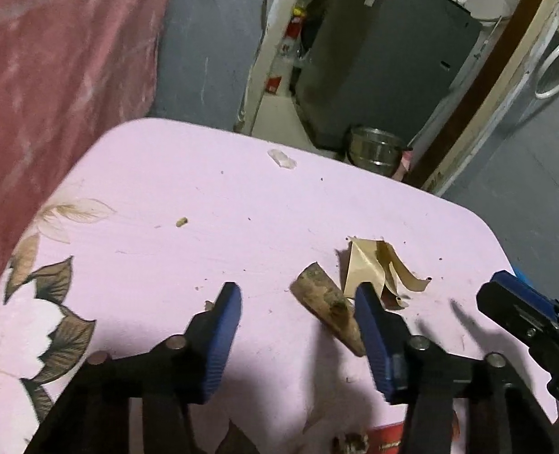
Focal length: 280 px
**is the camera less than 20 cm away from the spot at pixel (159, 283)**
yes

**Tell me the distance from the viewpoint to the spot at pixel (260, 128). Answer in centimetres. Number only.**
118.0

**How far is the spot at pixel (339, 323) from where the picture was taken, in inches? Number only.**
5.3

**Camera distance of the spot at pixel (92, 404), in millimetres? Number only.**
50

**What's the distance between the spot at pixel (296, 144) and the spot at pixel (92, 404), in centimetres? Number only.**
119.8

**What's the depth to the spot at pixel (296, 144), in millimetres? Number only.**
1170

